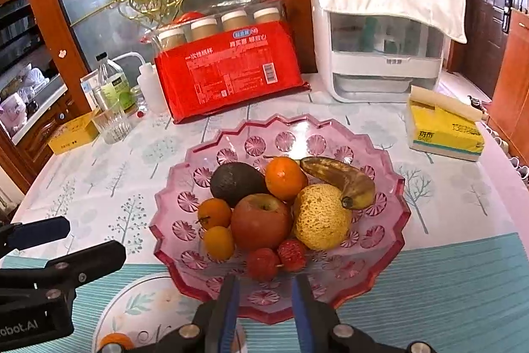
direct distance the yellow fruit @ (321, 219)–the red apple @ (260, 219)	6.2 centimeters.
the yellow fruit @ (321, 219) width, estimated	5.7 centimeters.
